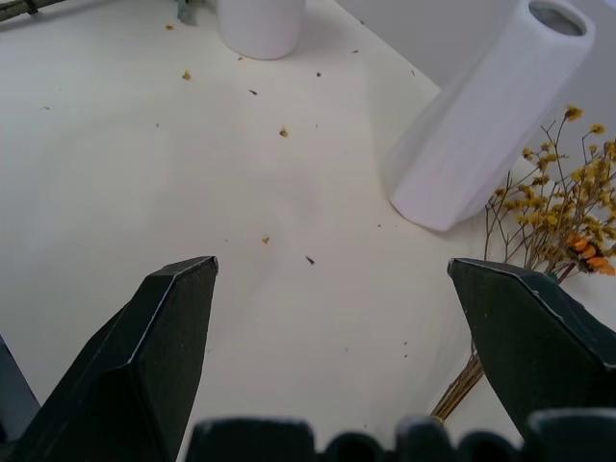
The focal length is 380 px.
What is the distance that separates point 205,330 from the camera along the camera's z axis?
9.3 centimetres

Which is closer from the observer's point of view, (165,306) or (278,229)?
(165,306)

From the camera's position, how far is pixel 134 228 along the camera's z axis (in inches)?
9.52

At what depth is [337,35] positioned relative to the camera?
414mm

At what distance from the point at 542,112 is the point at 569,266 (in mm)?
143

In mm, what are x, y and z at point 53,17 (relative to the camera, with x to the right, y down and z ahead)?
(-215, -182, 323)

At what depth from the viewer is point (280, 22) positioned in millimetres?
331

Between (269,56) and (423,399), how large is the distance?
0.315 metres

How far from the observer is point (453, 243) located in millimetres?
300

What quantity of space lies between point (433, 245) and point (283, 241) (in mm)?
118

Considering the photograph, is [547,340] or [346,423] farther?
[346,423]

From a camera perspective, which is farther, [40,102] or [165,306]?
[40,102]

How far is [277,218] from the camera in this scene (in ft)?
0.902

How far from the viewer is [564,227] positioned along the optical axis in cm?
28.6

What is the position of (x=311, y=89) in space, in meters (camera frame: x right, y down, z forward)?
(0.007, -0.131, 0.357)

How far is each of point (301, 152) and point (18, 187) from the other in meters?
0.197

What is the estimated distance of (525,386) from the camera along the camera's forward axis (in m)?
0.073

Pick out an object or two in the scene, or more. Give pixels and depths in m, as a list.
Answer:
- tall vase (492, 125): 0.219 m
